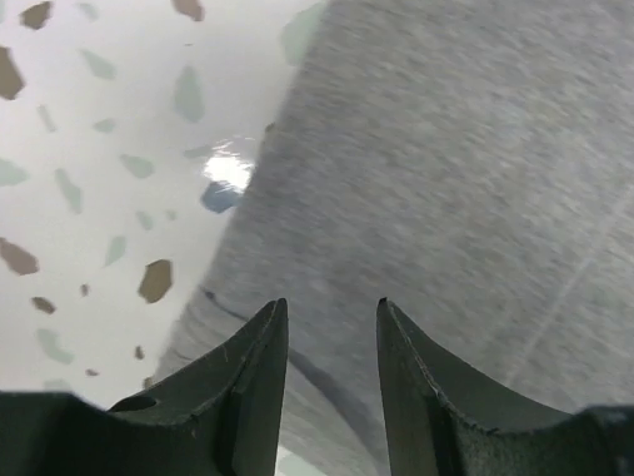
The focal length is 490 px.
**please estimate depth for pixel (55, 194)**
0.199 m

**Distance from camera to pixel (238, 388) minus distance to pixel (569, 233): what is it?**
-0.090 m

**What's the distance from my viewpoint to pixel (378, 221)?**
0.181 m

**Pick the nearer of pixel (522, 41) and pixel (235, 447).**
Pixel (235, 447)

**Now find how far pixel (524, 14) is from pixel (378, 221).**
0.084 m

